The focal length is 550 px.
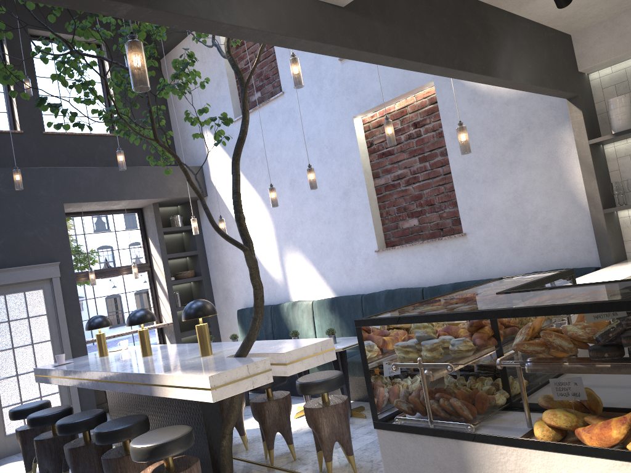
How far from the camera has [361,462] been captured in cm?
422

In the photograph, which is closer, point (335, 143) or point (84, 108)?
point (335, 143)

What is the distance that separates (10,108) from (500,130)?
6859 millimetres

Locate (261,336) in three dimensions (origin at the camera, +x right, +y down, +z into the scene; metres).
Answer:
(-0.77, 1.36, 7.84)

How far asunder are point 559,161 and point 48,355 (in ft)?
20.7

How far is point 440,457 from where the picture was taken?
2.01 m

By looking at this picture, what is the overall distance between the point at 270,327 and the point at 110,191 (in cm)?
300

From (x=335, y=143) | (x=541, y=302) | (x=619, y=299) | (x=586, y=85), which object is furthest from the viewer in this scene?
(x=335, y=143)

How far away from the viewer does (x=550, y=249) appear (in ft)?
16.0

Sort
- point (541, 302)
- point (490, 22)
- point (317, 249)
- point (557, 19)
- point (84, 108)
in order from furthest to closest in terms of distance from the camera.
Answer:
point (84, 108) → point (317, 249) → point (557, 19) → point (490, 22) → point (541, 302)

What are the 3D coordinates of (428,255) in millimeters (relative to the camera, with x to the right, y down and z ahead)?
(1206, 145, 5828)

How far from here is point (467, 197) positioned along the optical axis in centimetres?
542

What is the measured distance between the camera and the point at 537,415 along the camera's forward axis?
1.72 metres

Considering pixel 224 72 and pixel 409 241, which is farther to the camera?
pixel 224 72

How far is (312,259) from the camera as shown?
23.6ft

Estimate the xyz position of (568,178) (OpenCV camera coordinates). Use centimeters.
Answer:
(217, -54, 469)

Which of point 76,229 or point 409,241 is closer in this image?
point 409,241

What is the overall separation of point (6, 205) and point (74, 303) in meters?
1.49

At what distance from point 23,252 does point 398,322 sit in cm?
629

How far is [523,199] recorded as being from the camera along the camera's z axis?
5.00 metres

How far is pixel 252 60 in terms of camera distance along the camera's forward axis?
7.90 m

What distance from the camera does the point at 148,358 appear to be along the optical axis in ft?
14.9

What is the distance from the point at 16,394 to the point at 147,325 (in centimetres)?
230
